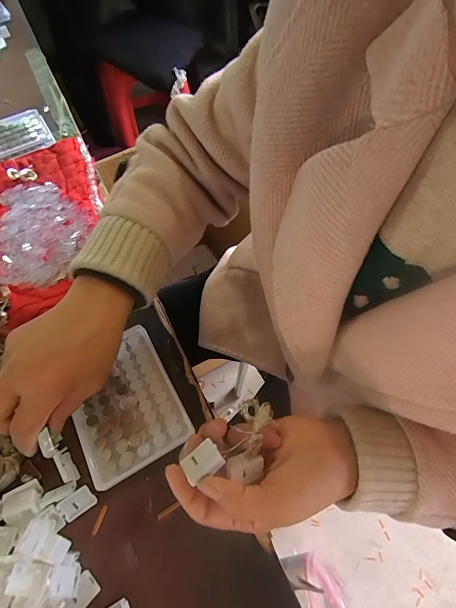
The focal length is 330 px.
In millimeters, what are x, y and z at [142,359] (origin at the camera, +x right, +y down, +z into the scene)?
(-88, 58, 343)

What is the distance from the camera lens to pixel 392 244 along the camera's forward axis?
215 millimetres

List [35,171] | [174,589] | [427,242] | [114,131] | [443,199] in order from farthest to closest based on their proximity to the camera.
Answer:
1. [114,131]
2. [35,171]
3. [174,589]
4. [427,242]
5. [443,199]

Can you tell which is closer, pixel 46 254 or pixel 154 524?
pixel 154 524

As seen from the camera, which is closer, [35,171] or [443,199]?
[443,199]

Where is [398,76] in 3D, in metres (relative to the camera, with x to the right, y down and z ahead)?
(0.084, -0.112, 0.163)

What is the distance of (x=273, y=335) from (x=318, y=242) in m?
0.244

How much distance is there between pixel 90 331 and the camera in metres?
0.253

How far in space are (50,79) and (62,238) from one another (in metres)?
0.413

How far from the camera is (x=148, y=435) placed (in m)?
0.304

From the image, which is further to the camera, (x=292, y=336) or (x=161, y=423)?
(x=161, y=423)

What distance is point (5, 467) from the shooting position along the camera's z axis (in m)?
0.288

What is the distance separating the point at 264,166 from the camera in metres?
0.242

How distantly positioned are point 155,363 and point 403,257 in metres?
0.243

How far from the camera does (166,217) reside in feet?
1.000

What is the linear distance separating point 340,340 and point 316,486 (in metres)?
0.109

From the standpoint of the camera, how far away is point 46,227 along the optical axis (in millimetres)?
438

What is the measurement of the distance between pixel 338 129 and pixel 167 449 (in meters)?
0.291

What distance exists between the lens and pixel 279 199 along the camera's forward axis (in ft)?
0.824

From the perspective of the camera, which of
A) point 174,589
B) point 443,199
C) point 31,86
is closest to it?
point 443,199

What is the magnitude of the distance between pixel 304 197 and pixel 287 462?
0.599 feet

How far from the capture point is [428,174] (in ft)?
0.599

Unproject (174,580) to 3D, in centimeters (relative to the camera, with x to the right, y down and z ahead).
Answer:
(-4.3, 22.4, 26.9)
